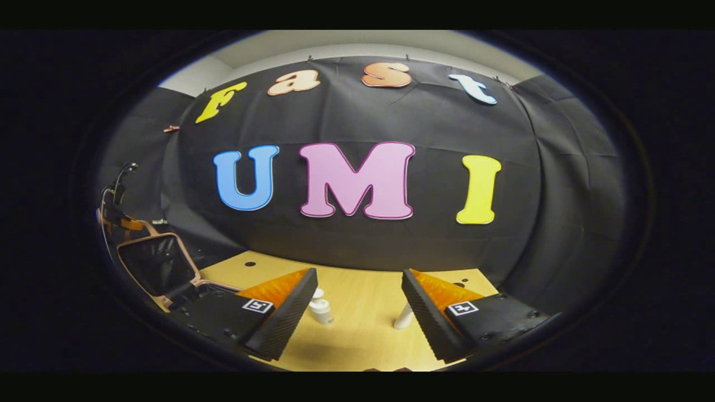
From the camera's point of view, how much farther is the white tube at pixel column 403, row 317 than the spot at column 414, row 275? Report lengths in meters. -> 0.189
Need to know if the spot at column 289, row 167 is further from the camera than the small white bottle at pixel column 322, row 310. -> yes
Is the spot at column 320, row 307 nearer the camera than the spot at column 308, row 138 is? -> yes
